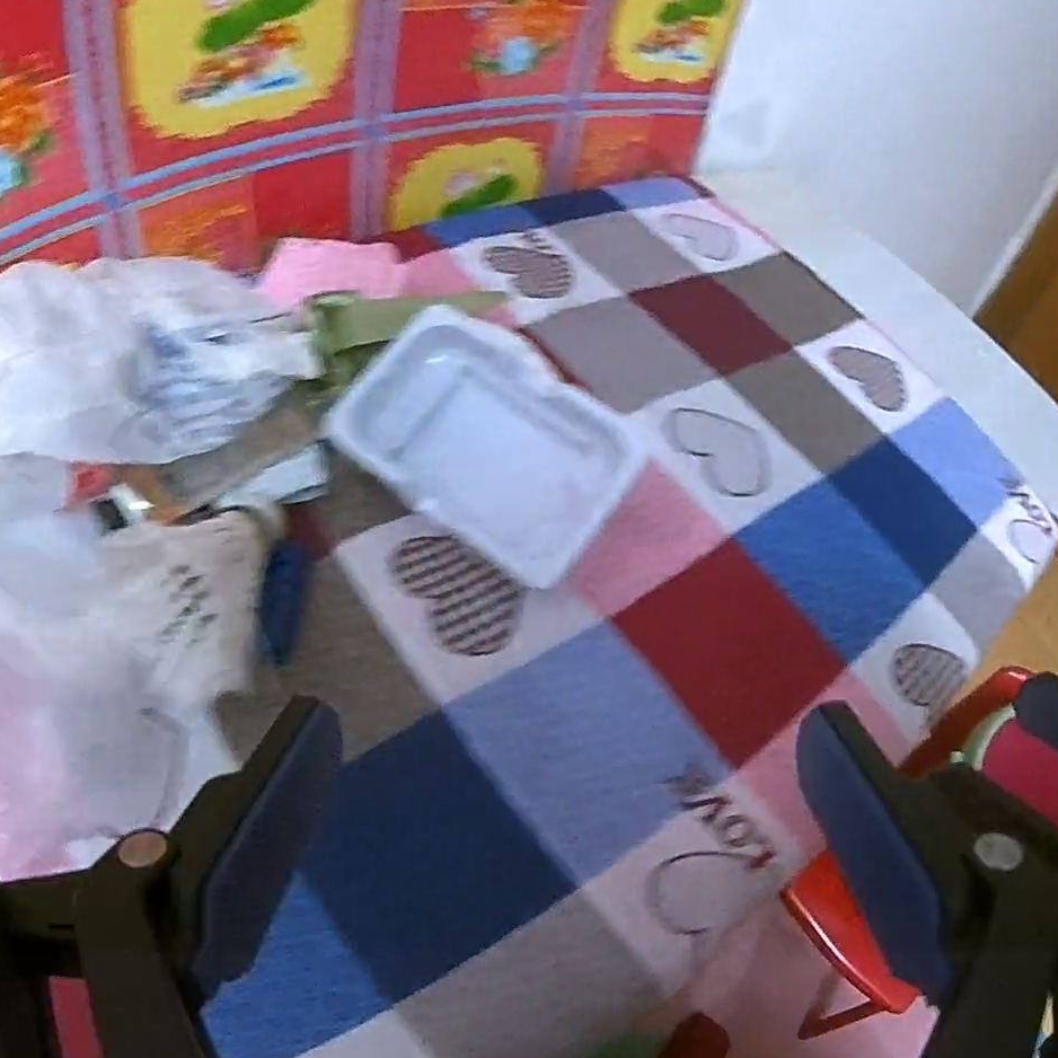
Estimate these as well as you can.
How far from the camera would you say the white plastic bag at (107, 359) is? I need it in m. Approximately 0.211 m
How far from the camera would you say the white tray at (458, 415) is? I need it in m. Approximately 0.290 m
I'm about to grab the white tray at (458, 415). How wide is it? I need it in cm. Approximately 7.6 cm
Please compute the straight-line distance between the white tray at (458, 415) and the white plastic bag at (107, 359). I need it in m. Approximately 0.148 m
